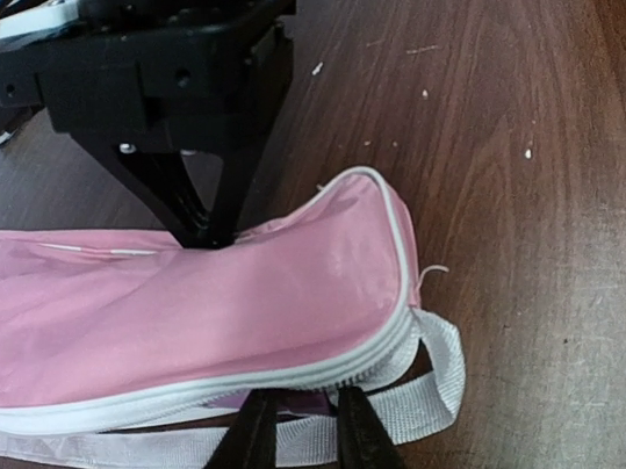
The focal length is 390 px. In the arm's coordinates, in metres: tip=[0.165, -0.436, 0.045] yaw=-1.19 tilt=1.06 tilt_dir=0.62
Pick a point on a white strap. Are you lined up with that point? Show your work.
White strap: at (419, 408)
Where the gripper would land, going straight down: (327, 408)
Offset right in the image ≈ 0.026 m
Offset up in the image ≈ -0.002 m
Image right, in the arm's axes = (cos(yaw), sin(yaw)) = (cos(-1.19), sin(-1.19)) = (0.372, -0.928)
Image up, in the arm's axes = (-sin(yaw), cos(yaw)) = (0.928, 0.372)
Move = offset right × image right + offset up × image up = 0.026 × (0.372, -0.928) + (-0.002) × (0.928, 0.372) = (0.008, -0.025) m
Goal = tip + move = (0.165, -0.436) + (0.008, -0.025) = (0.173, -0.461) m
Length of the move = √(0.008² + (-0.025)²) = 0.026 m
Lined up (within 0.02 m)? 0.026 ≥ 0.02, so no
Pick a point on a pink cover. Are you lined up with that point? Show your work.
Pink cover: at (55, 317)
Where the gripper would land, going straight down: (327, 408)
Offset right in the image ≈ -0.148 m
Offset up in the image ≈ 0.036 m
Image right, in the arm's axes = (cos(yaw), sin(yaw)) = (cos(-1.19), sin(-1.19)) = (0.372, -0.928)
Image up, in the arm's axes = (-sin(yaw), cos(yaw)) = (0.928, 0.372)
Move = offset right × image right + offset up × image up = -0.148 × (0.372, -0.928) + 0.036 × (0.928, 0.372) = (-0.022, 0.151) m
Goal = tip + move = (0.165, -0.436) + (-0.022, 0.151) = (0.143, -0.285) m
Length of the move = √((-0.022)² + 0.151²) = 0.153 m
Lined up (within 0.02 m)? 0.153 ≥ 0.02, so no
